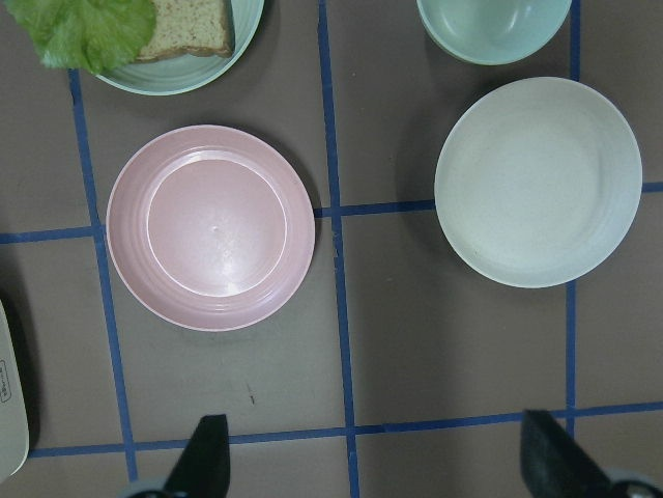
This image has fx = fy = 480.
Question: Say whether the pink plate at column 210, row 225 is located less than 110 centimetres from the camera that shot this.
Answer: yes

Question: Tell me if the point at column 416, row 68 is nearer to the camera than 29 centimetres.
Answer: no

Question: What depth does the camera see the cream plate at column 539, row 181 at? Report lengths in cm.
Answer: 48.2

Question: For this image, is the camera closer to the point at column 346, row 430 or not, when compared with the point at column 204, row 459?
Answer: no

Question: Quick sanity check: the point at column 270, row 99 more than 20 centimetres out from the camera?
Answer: yes

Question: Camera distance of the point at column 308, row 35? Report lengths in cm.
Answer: 46.3

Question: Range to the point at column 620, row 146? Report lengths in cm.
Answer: 46.4

